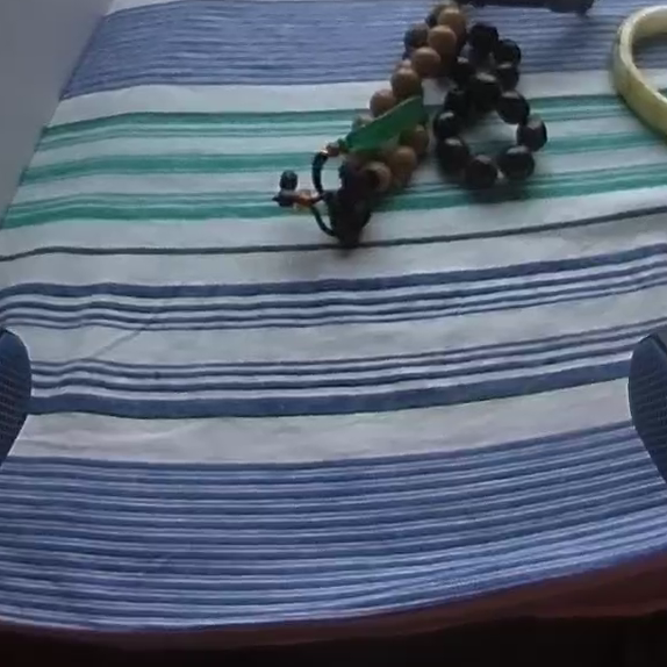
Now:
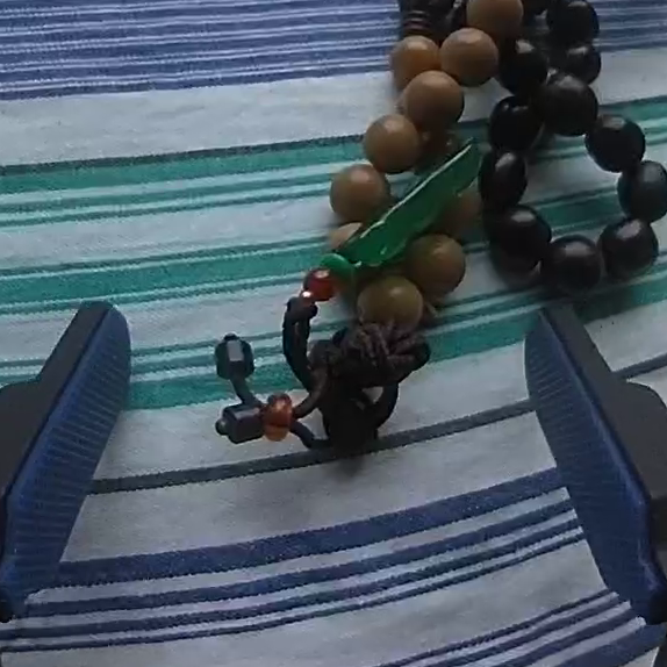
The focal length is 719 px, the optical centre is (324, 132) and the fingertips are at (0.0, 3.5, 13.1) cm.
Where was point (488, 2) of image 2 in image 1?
[437, 34]
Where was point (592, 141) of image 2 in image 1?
[499, 108]
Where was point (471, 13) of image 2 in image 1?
[429, 41]
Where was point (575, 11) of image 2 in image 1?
[506, 46]
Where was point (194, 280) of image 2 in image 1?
[278, 166]
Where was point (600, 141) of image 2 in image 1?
[503, 107]
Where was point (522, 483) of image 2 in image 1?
[439, 275]
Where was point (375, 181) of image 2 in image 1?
[372, 117]
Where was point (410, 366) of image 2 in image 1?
[380, 202]
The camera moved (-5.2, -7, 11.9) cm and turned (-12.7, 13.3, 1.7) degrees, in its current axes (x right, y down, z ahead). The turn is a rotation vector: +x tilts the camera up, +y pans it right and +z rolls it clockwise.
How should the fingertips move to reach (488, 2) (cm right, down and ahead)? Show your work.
Match in image 1: (437, 34)
Lens distortion: small
Without the rotation = (437, 34) rotated by (12.7, -13.3, -1.7) degrees = (264, -136)
Shift in x = 264 − 488 = -224 px
Pixels from centre = 264 − 324 = -60 px
Depth = (focal length × move right − pixels from centre × move ahead) ÷ shift = (719 × (-5.2) − (-60) × 11.9) ÷ (-224) = (-3738.8 − (-714)) ÷ (-224) = -3024.8 ÷ (-224) = 13.5 cm
Right of the camera = (x − centre x) × depth ÷ focal length = (488 − 324) × 13.5 ÷ 719 = 3.1 cm
Down from the camera = (y − centre y) × depth ÷ focal length = (2 − 132) × 13.5 ÷ 719 = -2.4 cm
Offset = (right, down, depth) − fingertips = (3.1, -2.4, 13.5) − (0.0, 3.5, 13.1) = (3.1, -5.9, 0.4) cm
Between the fingers? no
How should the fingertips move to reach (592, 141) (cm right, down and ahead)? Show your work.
Match in image 1: (499, 108)
Lens distortion: small
Without the rotation = (499, 108) rotated by (12.7, -13.3, -1.7) degrees = (328, -56)
Shift in x = 328 − 592 = -264 px
Pixels from centre = 328 − 324 = 4 px
Depth = (focal length × move right − pixels from centre × move ahead) ÷ shift = (719 × (-5.2) − 4 × 11.9) ÷ (-264) = (-3738.8 − 47.6) ÷ (-264) = -3786.4 ÷ (-264) = 14.3 cm
Right of the camera ≈ 5.6 cm
Down from the camera ≈ 0.2 cm
Offset = (right, down, depth) − fingertips = (5.6, 0.2, 14.3) − (0.0, 3.5, 13.1) = (5.6, -3.3, 1.2) cm
Between the fingers? no
